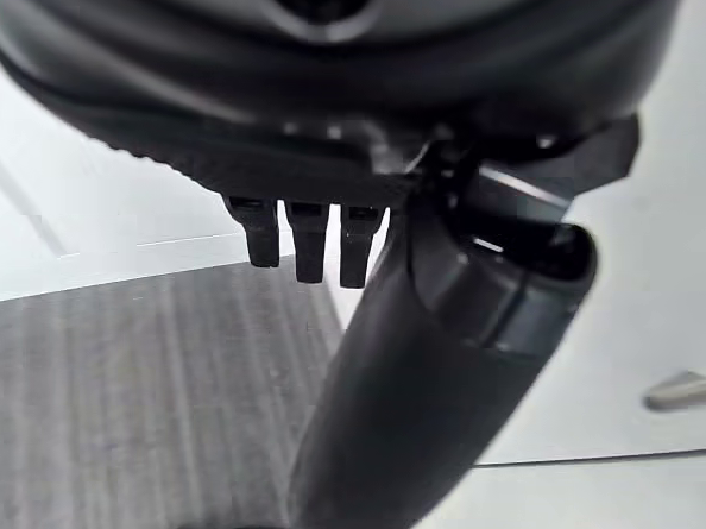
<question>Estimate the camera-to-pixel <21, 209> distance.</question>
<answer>roughly 49.4cm</answer>
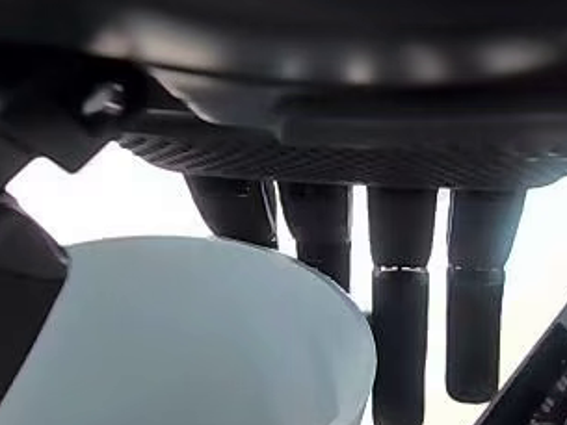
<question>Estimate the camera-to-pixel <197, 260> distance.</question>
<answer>roughly 13.4cm</answer>
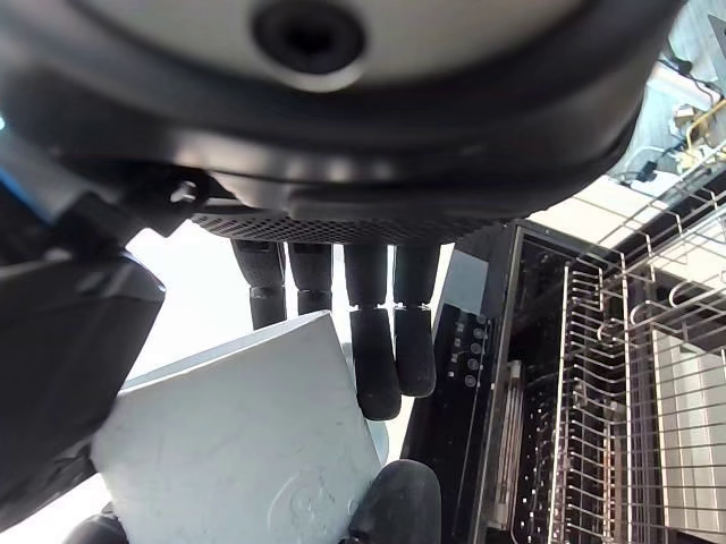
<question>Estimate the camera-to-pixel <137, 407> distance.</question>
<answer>roughly 7.6cm</answer>
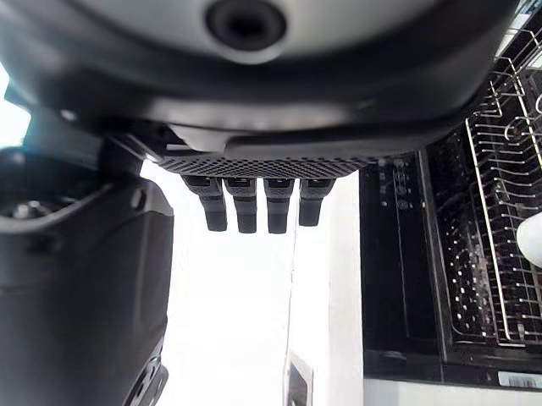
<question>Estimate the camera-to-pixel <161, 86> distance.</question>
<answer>roughly 4.6cm</answer>
